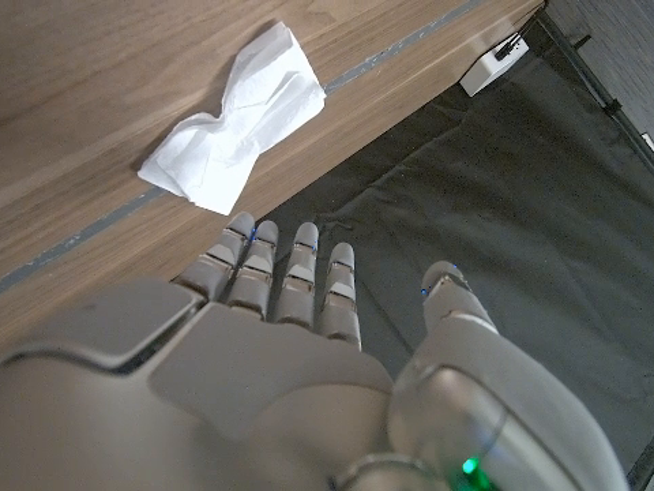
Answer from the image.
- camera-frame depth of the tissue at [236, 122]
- About 226 mm.
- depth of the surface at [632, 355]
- About 636 mm.
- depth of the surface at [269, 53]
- About 197 mm.
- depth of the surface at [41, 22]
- About 117 mm.
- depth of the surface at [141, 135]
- About 197 mm.
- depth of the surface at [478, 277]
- About 607 mm.
